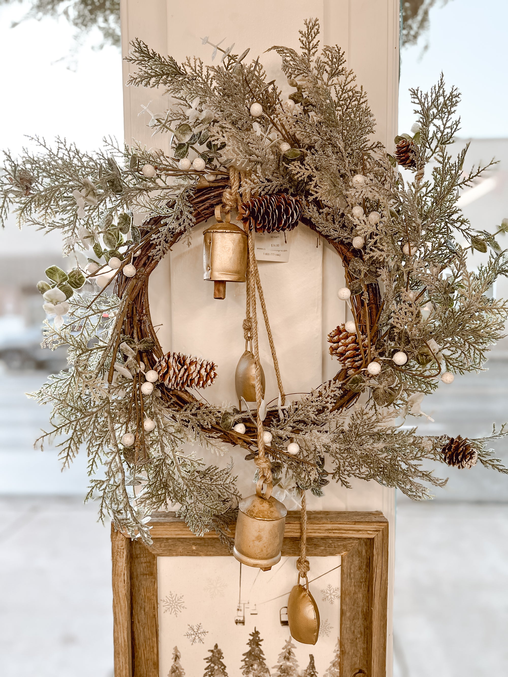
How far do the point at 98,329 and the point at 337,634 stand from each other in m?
0.77

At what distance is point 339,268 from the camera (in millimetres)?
864

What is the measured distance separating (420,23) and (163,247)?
814mm

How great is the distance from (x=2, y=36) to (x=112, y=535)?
1.19 metres

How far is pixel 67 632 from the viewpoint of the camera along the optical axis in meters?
1.34

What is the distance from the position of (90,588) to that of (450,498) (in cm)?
112

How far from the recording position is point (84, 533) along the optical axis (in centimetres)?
153

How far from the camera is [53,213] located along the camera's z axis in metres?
0.72

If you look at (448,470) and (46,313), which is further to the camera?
(448,470)

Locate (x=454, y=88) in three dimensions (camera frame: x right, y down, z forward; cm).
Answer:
(31, -38, 67)

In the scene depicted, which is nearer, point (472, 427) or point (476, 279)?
point (476, 279)

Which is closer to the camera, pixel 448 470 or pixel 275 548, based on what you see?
pixel 275 548

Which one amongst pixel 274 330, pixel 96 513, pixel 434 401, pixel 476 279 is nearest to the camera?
pixel 476 279

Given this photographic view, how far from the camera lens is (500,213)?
107 centimetres

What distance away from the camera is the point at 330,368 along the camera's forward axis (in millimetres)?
879

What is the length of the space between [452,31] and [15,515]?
181cm

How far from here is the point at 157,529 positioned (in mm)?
846

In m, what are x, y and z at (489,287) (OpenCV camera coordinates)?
(0.38, -0.08, 0.71)

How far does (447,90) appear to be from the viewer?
1008mm

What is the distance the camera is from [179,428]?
2.44 ft

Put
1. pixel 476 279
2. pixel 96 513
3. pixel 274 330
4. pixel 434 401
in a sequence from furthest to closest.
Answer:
pixel 96 513, pixel 434 401, pixel 274 330, pixel 476 279

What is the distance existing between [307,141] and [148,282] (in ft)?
1.22

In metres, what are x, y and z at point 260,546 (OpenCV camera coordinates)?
(0.01, 0.32, 0.69)
